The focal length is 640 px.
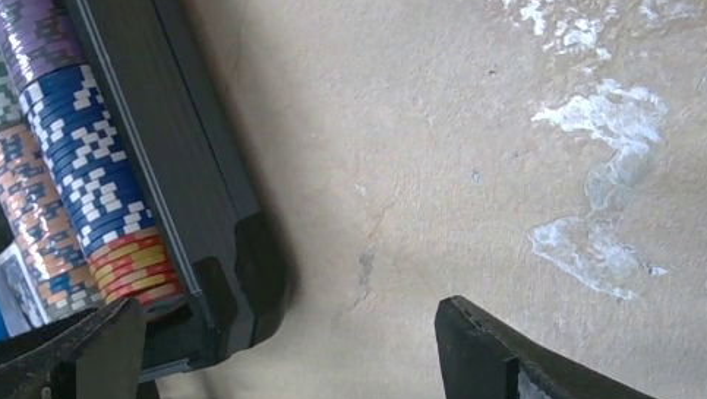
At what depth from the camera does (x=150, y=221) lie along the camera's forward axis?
0.763ft

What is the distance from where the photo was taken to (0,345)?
0.677 ft

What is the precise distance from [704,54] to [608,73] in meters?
0.022

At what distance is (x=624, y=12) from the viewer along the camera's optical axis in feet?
0.558

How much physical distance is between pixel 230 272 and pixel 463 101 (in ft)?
0.336

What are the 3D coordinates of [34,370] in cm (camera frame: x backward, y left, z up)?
(-9.1, 4.9, -2.6)

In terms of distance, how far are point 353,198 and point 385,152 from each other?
0.023 meters

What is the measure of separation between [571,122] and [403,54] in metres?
0.058

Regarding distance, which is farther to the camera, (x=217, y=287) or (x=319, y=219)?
(x=319, y=219)

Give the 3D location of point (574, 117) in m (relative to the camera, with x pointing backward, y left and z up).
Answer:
(-0.183, -0.060, 0.022)

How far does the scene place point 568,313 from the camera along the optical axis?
0.643ft

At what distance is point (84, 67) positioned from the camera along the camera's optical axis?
23.5 centimetres

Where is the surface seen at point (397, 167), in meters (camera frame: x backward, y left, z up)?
(-0.222, -0.014, 0.011)

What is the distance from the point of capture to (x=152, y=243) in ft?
0.758

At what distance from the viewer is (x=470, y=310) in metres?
0.132

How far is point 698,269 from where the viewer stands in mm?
172

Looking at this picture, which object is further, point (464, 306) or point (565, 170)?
point (565, 170)

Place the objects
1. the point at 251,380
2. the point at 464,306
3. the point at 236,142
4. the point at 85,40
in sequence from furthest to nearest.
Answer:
the point at 251,380 → the point at 236,142 → the point at 85,40 → the point at 464,306

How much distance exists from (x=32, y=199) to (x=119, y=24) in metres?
0.087

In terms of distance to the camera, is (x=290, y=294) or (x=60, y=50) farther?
(x=290, y=294)

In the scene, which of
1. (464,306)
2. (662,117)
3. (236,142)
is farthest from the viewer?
(236,142)

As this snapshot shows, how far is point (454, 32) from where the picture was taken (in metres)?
0.199

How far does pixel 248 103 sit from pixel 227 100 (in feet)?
0.039
